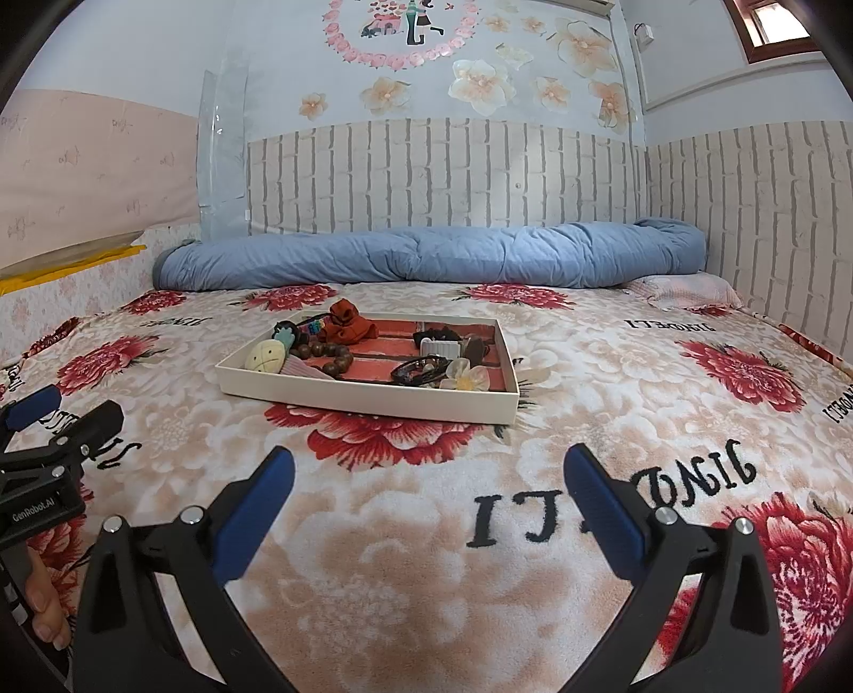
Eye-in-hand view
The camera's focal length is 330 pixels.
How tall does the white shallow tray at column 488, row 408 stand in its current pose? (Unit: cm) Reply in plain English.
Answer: I'd say 3.3 centimetres.
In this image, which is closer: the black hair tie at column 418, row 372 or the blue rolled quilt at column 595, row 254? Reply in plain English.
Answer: The black hair tie, by the look of it.
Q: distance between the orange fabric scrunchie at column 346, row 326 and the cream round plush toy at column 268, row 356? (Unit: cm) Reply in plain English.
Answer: I'd say 16.6 centimetres.
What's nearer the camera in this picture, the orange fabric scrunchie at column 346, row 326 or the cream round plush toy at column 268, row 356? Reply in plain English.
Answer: Pretty sure it's the cream round plush toy.
